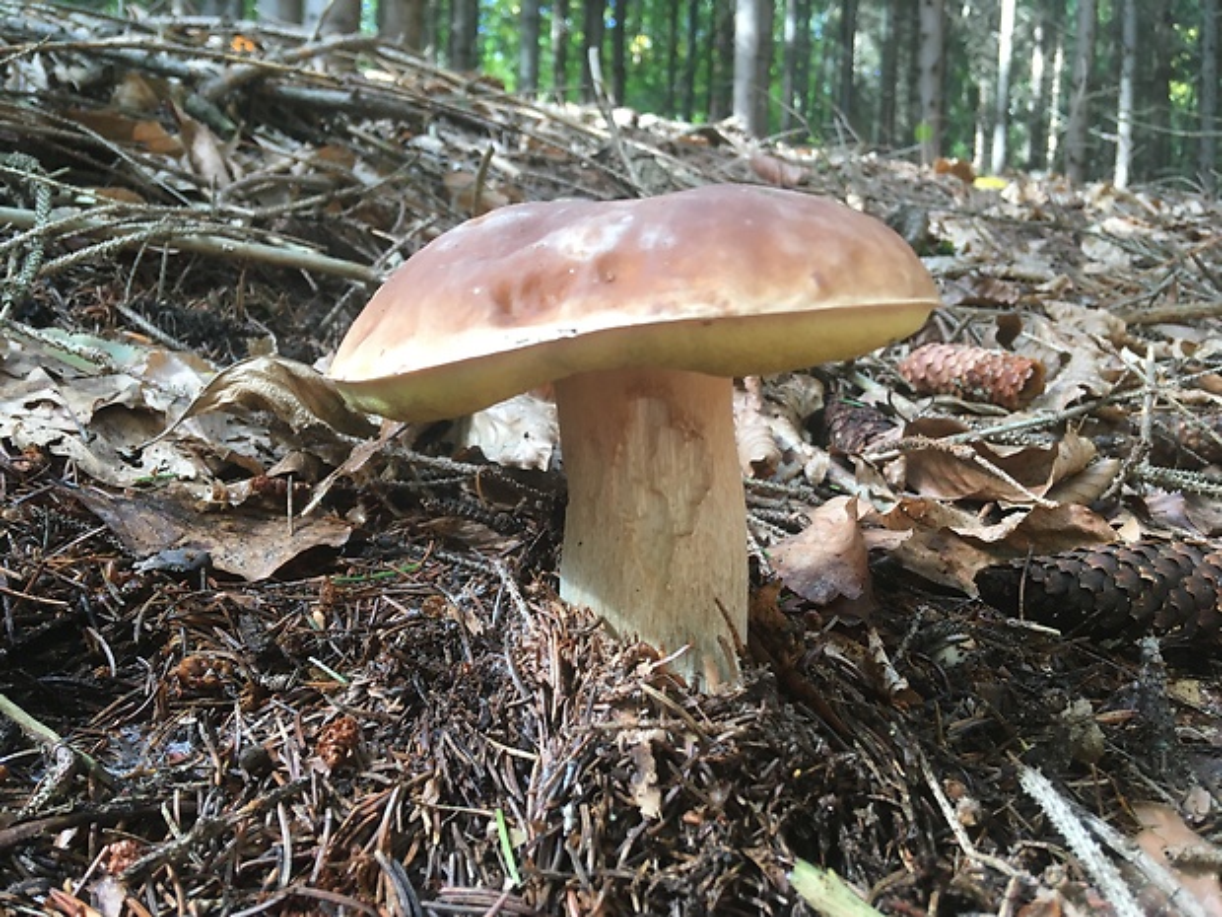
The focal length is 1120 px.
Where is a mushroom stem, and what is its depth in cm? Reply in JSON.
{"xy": [655, 511], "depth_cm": 31.4}
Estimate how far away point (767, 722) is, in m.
0.291
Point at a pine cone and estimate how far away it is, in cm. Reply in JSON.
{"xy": [974, 373], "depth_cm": 53.6}
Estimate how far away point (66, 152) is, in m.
0.568
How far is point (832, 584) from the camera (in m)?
0.370
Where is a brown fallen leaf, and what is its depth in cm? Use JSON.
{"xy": [211, 531], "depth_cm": 37.6}
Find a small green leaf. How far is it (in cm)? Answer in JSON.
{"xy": [507, 848], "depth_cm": 26.9}
